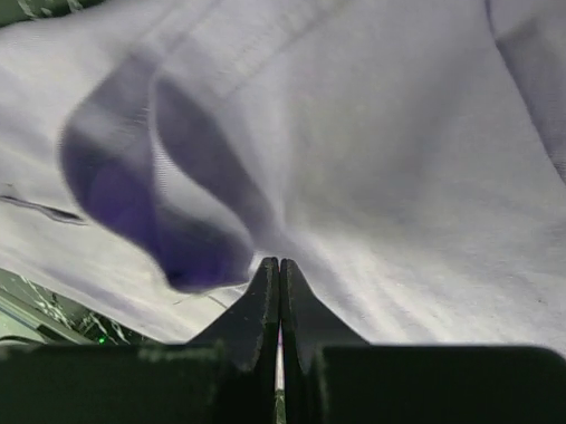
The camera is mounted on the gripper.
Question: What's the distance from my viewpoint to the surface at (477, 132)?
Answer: 10.2 cm

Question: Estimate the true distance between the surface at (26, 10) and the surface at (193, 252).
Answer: 11.5 cm

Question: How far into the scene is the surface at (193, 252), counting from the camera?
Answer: 17.1 cm

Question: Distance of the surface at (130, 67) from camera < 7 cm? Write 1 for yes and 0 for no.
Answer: 0

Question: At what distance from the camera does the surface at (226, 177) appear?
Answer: 15.5 cm

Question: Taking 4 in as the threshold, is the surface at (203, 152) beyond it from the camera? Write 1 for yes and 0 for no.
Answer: 1

